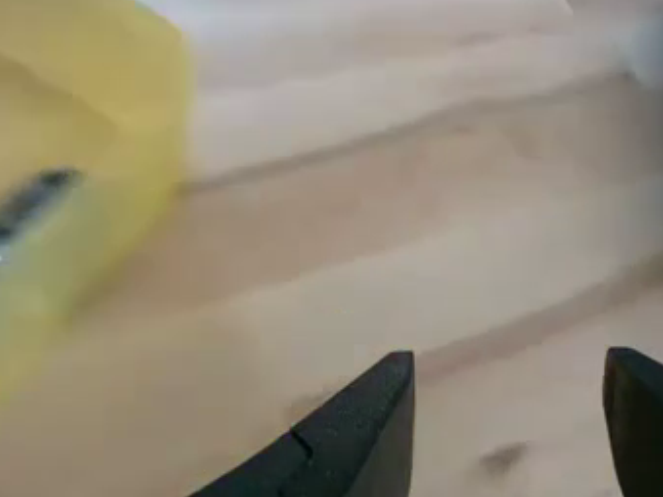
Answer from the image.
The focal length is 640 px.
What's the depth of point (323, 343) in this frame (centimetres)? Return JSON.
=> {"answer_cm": 23.4}
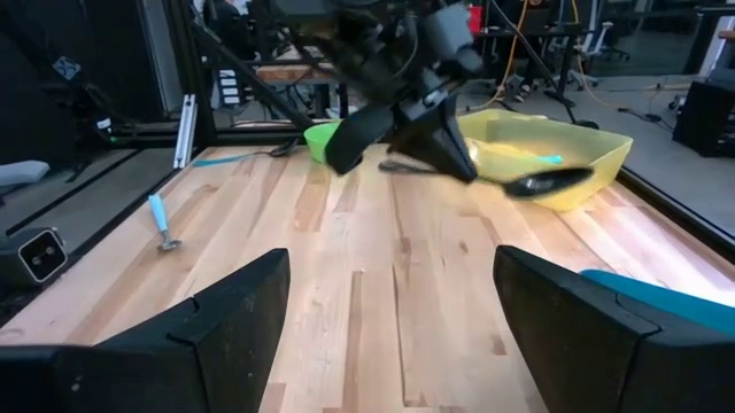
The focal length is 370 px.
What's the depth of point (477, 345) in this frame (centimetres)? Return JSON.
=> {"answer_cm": 31.2}
